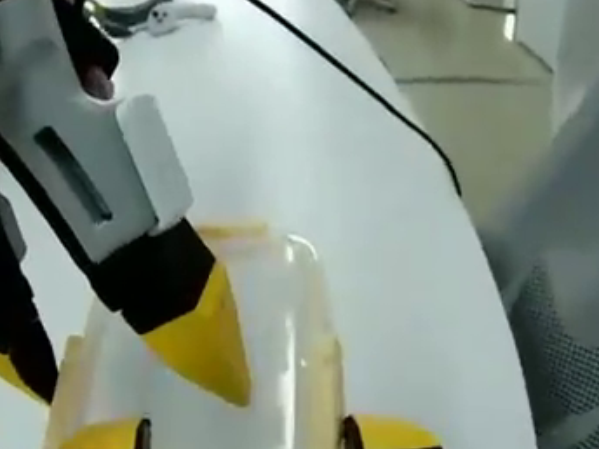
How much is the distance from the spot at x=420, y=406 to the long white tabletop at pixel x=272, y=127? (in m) My estimate is 0.271 m.
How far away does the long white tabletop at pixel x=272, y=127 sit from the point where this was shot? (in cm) 34.7 cm from the camera.
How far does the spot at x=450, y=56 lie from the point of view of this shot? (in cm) 209.7 cm or so.
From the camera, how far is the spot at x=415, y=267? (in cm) It's about 23.6 cm away.
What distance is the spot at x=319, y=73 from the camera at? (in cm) That's 41.3 cm.
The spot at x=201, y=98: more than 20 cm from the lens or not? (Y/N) Y.
